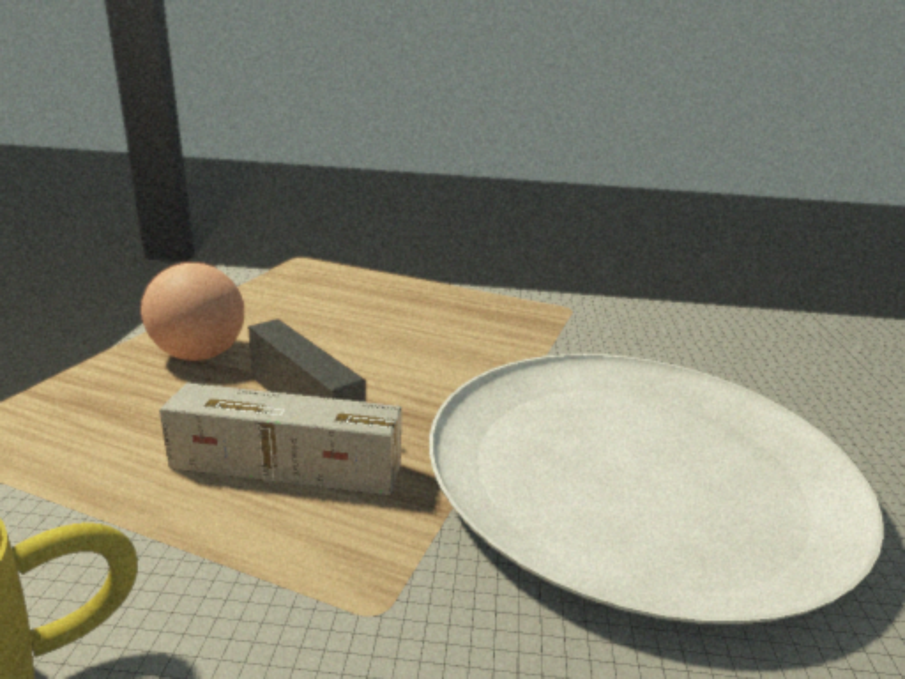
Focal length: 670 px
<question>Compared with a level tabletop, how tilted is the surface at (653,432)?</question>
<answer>0°.</answer>
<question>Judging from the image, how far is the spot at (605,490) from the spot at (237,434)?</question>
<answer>193 mm.</answer>
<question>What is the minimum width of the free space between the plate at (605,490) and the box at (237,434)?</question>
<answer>15 mm.</answer>
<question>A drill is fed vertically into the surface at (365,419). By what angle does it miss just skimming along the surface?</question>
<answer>90°.</answer>
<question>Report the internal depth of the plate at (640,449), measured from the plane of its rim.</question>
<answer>14 mm.</answer>
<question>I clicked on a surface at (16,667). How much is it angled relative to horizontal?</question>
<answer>85°.</answer>
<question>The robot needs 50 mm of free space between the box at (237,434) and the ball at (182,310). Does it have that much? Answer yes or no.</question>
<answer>Yes.</answer>
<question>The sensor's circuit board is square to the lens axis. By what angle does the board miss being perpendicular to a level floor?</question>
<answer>25°.</answer>
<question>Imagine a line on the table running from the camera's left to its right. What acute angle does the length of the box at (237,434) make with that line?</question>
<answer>7°.</answer>
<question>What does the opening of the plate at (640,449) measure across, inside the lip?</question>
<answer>227 mm.</answer>
